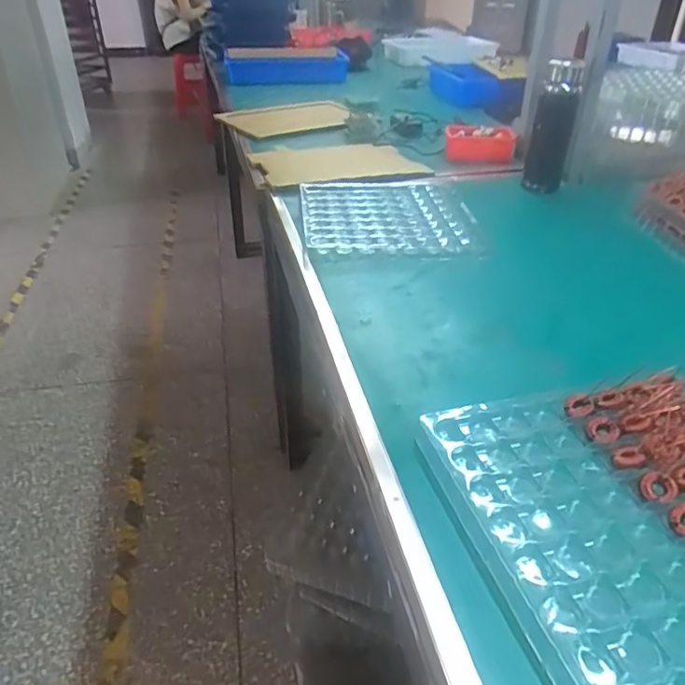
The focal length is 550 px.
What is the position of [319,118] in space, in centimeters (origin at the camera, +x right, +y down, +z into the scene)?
(-6.0, -59.1, 146.5)

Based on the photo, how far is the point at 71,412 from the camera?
5.013 feet

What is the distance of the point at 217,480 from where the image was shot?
1343mm

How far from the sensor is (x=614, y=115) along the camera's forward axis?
1141mm

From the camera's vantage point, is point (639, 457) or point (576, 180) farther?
point (576, 180)

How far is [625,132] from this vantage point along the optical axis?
1.150 meters

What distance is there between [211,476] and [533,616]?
43.17 inches

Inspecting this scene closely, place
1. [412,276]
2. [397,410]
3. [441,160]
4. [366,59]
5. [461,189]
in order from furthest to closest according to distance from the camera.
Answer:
[366,59] > [441,160] > [461,189] > [412,276] > [397,410]

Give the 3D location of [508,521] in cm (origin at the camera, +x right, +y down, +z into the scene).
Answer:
(12.7, 13.8, 42.7)

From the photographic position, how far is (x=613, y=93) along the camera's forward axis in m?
1.121

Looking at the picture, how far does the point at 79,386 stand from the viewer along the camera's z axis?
1620 mm

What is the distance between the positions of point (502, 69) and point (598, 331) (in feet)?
5.063

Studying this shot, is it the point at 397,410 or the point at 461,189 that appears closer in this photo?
the point at 397,410

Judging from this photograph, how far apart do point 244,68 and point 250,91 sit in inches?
3.50

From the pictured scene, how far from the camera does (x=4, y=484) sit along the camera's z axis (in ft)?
4.292

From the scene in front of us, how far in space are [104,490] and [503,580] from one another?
116.2 cm

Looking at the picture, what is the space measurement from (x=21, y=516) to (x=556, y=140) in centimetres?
141.6

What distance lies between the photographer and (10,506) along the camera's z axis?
4.165 feet

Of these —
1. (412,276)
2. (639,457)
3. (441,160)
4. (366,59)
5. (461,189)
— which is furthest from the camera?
(366,59)

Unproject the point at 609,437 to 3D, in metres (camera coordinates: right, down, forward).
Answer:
(0.239, 0.085, 0.495)

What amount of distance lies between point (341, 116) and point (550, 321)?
102.2 centimetres

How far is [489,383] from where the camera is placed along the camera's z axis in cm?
55.8

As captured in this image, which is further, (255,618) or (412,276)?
(255,618)
